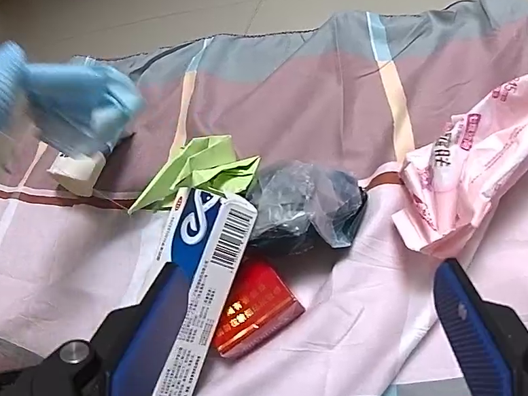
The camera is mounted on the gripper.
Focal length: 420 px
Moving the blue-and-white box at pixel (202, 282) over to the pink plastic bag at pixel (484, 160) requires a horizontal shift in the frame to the right.
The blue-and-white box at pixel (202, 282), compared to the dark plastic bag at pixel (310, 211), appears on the left side in the image.
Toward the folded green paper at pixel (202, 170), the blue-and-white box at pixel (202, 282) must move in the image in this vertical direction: up.
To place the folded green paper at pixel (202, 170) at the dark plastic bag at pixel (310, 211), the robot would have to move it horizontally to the right in the image.
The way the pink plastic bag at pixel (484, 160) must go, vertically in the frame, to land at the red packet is down.
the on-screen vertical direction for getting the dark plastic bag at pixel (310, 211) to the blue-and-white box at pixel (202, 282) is down
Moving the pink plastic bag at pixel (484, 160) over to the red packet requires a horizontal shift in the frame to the left.
